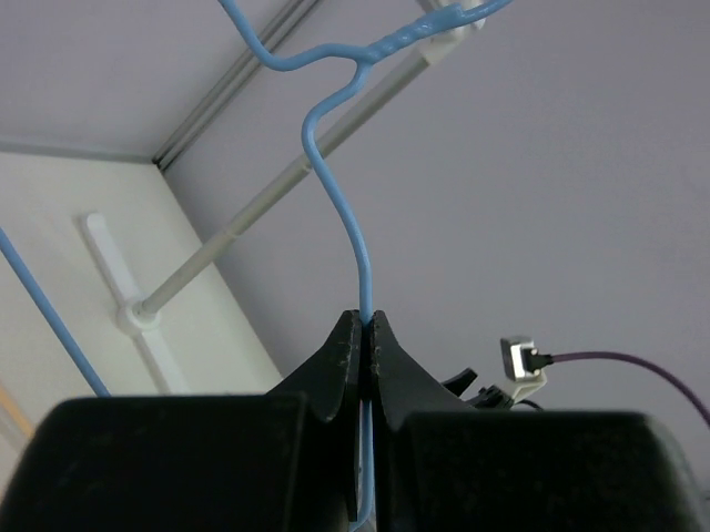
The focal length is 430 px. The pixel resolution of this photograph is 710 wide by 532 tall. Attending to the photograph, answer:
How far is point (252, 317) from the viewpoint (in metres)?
0.87

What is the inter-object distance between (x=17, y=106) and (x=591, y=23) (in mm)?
843

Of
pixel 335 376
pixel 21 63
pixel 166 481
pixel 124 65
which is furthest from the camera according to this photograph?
pixel 124 65

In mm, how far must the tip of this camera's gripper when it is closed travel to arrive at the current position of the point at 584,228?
604

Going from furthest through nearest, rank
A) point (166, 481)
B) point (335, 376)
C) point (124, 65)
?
point (124, 65)
point (335, 376)
point (166, 481)

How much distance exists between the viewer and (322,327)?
848 mm

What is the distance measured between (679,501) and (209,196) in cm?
96.3

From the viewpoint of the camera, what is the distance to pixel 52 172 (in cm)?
70.0

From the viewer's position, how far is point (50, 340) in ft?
1.82

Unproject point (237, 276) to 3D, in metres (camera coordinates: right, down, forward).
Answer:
(-0.254, 0.020, 0.897)

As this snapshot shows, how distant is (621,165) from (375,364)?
0.66 m

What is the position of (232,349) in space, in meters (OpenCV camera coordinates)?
(-0.234, 0.151, 0.788)

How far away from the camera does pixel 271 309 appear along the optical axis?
888mm

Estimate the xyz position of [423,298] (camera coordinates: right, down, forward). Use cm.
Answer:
(11.0, 5.6, 76.2)

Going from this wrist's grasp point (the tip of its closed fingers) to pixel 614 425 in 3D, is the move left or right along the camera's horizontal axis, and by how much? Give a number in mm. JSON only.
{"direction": "right", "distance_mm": 18}

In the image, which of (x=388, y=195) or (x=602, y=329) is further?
(x=388, y=195)

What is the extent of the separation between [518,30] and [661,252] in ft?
1.27

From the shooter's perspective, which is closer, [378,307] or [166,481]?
[166,481]

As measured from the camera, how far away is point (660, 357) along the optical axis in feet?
2.06

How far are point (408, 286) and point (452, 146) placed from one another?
9.75 inches

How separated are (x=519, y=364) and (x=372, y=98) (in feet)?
0.98

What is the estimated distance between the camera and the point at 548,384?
27.60 inches

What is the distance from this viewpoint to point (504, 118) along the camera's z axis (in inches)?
26.39

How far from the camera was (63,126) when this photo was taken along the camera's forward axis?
71.7 cm

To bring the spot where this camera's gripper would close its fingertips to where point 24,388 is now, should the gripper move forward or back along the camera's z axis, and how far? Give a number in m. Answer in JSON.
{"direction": "forward", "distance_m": 0.355}

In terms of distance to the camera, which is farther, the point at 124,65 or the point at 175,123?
the point at 175,123

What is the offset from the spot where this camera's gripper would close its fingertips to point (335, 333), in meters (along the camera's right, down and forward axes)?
(-0.008, 0.000, -0.026)
